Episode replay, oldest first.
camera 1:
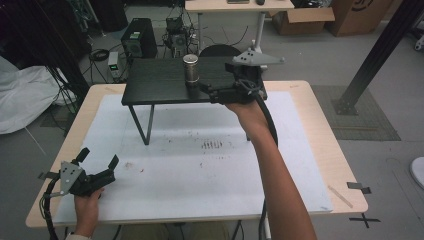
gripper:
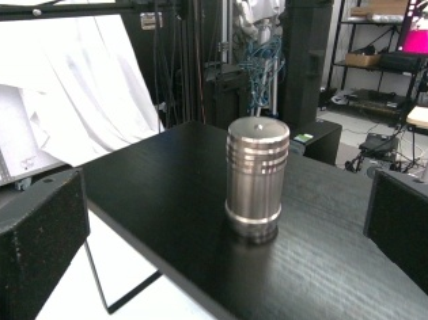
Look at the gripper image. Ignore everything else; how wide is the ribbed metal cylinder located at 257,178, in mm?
38 mm

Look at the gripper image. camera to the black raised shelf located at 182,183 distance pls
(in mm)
284 mm

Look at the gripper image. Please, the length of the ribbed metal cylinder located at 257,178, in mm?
91 mm

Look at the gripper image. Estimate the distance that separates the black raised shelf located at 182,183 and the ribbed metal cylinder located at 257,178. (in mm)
107 mm

